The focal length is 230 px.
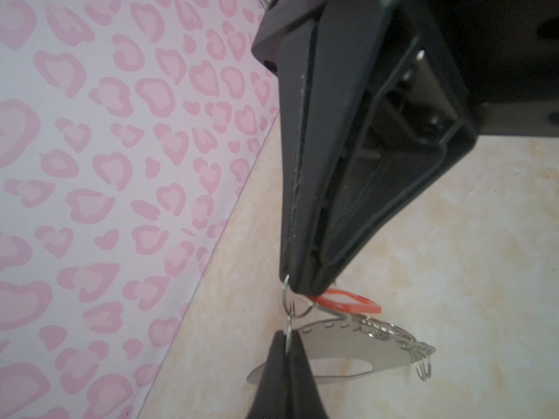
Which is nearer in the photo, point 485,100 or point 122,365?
point 485,100

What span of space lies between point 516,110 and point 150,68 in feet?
1.835

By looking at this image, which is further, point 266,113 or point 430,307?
point 266,113

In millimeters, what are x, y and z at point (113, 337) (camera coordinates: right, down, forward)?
(-301, 218, 435)

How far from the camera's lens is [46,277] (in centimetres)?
37.6

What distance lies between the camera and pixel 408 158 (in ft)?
0.283

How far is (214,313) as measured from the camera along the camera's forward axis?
43.4 centimetres

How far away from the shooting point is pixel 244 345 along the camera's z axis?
14.08 inches

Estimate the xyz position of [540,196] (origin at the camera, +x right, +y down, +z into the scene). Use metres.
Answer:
(0.249, -0.012, 0.217)

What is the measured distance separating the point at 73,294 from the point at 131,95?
340mm

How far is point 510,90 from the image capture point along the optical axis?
0.212 feet

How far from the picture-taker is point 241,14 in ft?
1.960

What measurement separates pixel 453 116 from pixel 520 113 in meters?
0.017

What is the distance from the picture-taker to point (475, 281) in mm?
219

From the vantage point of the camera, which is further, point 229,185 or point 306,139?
point 229,185

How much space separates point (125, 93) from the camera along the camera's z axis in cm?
43.8

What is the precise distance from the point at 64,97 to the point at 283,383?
51.6cm

